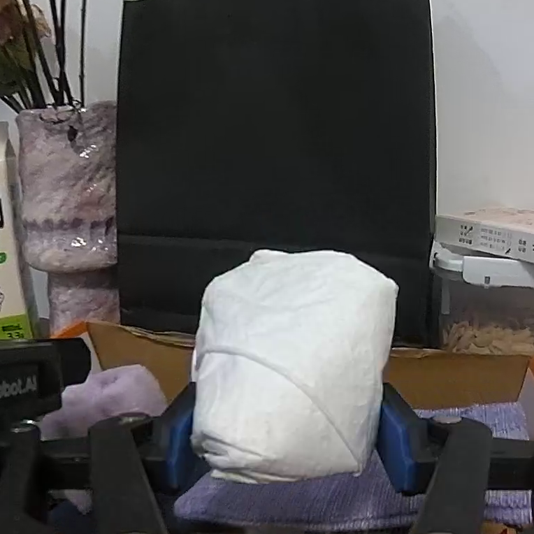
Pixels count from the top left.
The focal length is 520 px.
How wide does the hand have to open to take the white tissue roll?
roughly 4.9 cm

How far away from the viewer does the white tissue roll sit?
It's roughly 12.5 cm from the lens.

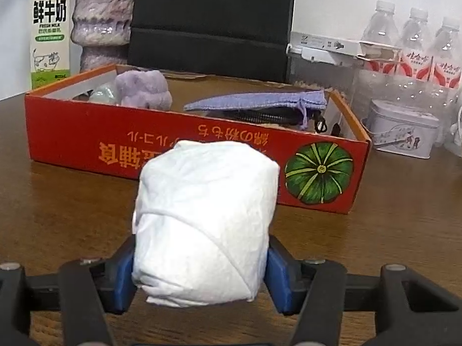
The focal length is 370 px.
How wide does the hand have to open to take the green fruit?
roughly 6.0 cm

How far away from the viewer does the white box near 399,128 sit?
It's roughly 48.2 cm from the lens.

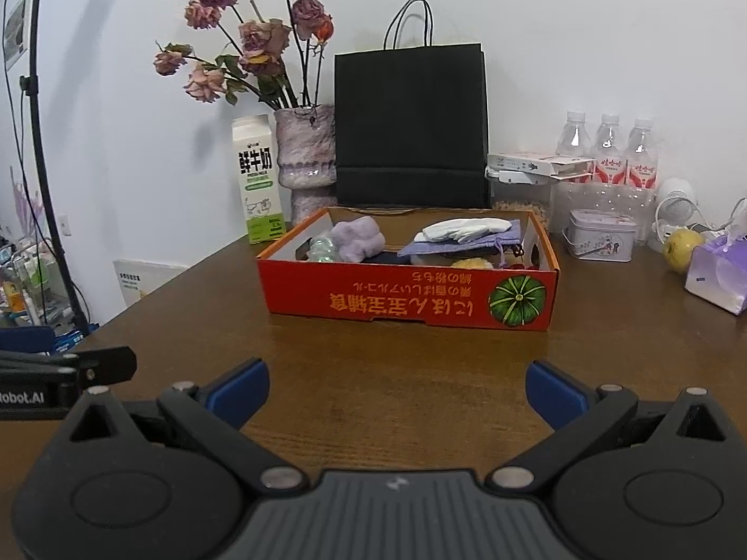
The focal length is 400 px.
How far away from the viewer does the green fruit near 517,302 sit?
It's roughly 38.6 cm from the lens.

